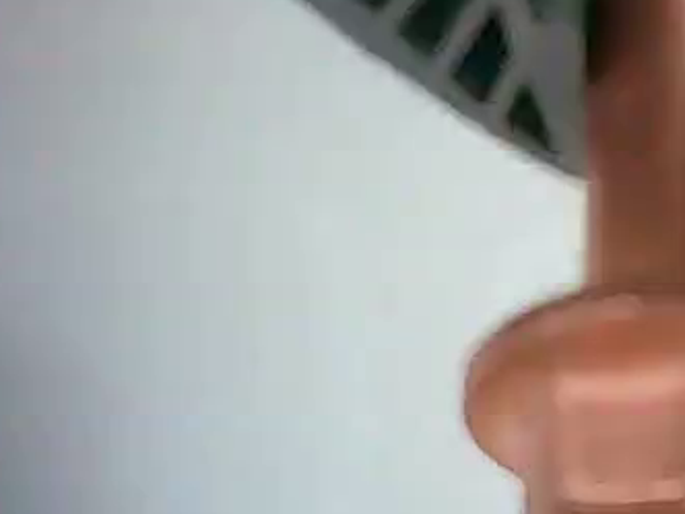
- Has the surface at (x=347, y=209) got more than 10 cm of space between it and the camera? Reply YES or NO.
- YES
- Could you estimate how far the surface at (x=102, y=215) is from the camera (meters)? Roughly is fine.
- Around 0.23 m.
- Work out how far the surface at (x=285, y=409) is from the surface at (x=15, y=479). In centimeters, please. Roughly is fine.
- Just about 7 cm.
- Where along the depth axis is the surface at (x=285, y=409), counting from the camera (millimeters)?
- It's roughly 229 mm from the lens.
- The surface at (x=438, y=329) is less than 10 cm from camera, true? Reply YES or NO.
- NO
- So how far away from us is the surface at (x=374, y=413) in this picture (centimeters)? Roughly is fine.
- The depth is 23 cm.
